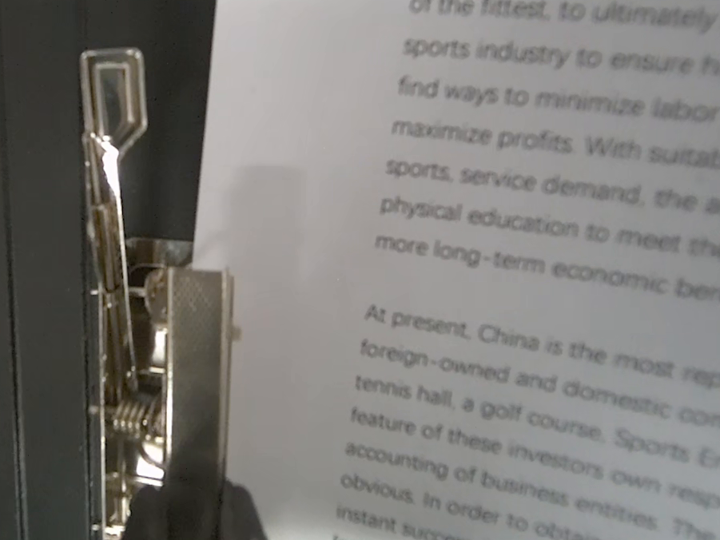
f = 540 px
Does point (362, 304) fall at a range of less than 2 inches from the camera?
No.
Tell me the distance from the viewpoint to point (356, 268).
4.3 inches.
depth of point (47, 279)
4.4 inches.
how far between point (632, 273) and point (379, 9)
2.3 inches.
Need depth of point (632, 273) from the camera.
4.3 inches.
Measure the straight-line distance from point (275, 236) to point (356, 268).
0.7 inches.
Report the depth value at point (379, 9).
3.9 inches.
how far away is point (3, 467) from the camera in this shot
4.9 inches.
